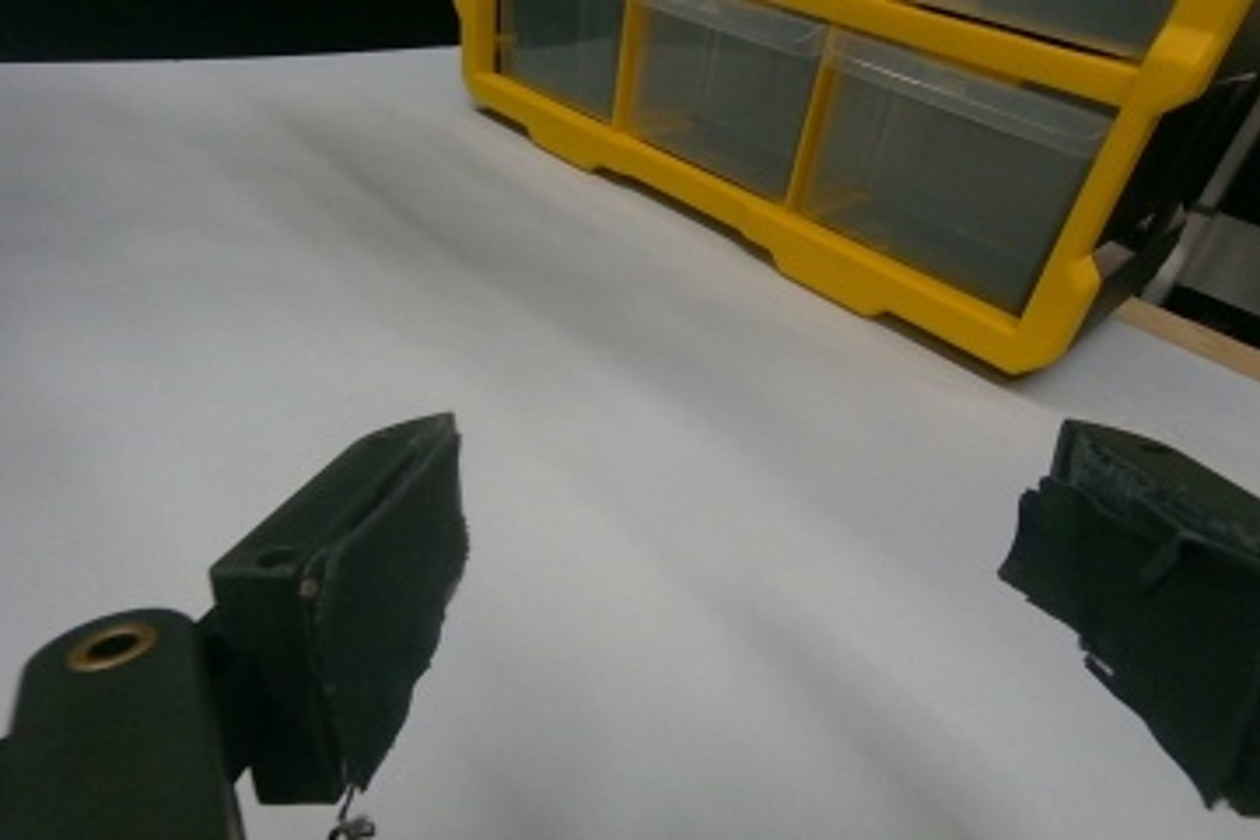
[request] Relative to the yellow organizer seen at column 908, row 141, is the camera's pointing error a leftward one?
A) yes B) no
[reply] A) yes
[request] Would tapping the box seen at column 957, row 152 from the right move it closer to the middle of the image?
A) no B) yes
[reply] B) yes
